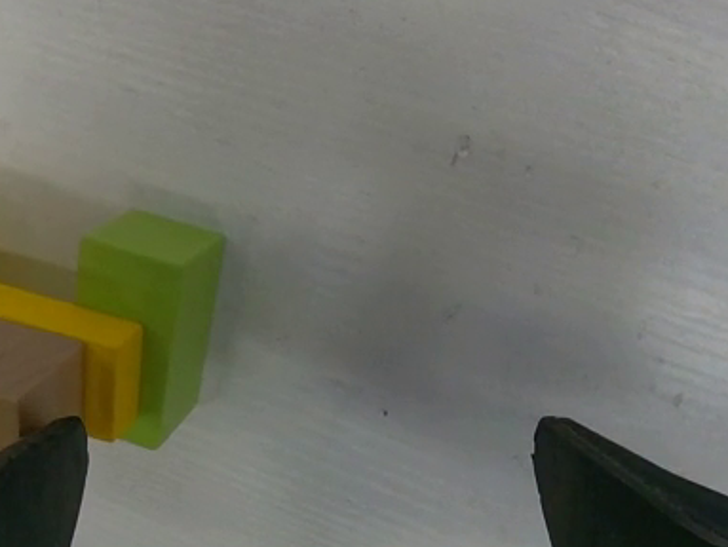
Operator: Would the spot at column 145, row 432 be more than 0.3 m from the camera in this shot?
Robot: nope
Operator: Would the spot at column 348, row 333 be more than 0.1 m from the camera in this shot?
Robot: yep
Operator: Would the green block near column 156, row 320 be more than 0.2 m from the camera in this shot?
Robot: nope
